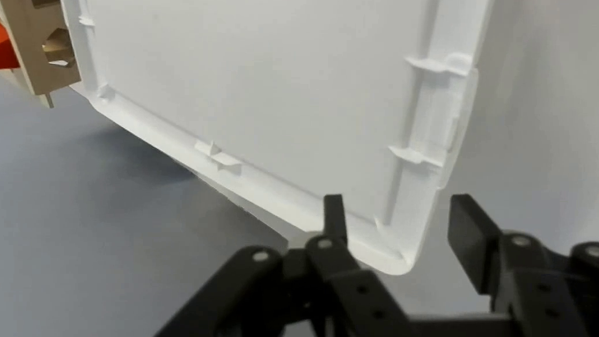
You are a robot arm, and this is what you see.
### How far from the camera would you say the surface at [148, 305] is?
It's roughly 18.1 in from the lens.

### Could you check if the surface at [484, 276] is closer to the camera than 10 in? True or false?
true

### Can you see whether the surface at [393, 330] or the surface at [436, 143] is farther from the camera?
My answer is the surface at [436, 143].

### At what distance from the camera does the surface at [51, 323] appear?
Maybe 17.4 in.

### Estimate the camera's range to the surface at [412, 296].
Its depth is about 18.7 in.

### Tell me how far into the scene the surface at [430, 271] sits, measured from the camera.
Roughly 17.1 in.

